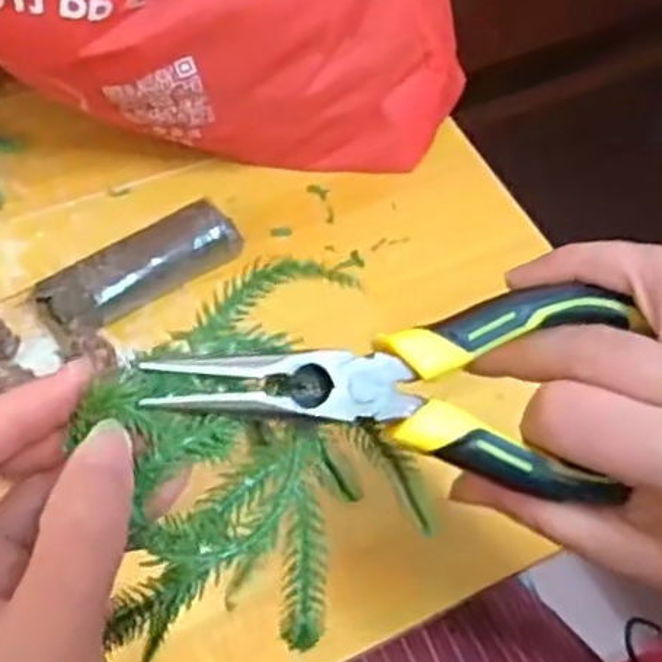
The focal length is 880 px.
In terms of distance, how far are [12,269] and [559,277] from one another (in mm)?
328

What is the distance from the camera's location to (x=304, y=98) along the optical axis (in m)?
0.50

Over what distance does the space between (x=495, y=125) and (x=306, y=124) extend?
0.49m

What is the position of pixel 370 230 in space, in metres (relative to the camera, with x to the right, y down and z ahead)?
(0.024, -0.061, 0.532)

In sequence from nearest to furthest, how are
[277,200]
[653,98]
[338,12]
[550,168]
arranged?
1. [338,12]
2. [277,200]
3. [653,98]
4. [550,168]

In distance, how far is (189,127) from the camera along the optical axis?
1.594 feet

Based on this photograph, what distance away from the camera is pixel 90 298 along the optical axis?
0.45 m

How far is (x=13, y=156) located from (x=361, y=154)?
8.40 inches

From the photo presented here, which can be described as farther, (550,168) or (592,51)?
(550,168)

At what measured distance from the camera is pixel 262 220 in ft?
1.73

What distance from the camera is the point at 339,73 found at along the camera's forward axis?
0.50 metres

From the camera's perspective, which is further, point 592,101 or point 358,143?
point 592,101

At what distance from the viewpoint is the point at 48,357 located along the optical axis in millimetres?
455

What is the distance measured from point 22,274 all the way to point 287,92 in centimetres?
18.1

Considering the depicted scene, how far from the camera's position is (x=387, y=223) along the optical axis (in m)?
0.54

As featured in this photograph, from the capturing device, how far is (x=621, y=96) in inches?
31.03

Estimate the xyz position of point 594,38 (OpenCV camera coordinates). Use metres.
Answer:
(0.236, -0.263, 0.796)

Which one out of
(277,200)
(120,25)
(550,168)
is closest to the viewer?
(120,25)

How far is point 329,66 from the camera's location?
495 millimetres

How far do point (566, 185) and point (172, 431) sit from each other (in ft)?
2.44

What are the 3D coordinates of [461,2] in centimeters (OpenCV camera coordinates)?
(13.6, -34.2, 91.5)

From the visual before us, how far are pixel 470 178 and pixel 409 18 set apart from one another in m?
0.10

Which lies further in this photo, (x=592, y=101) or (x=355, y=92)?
(x=592, y=101)
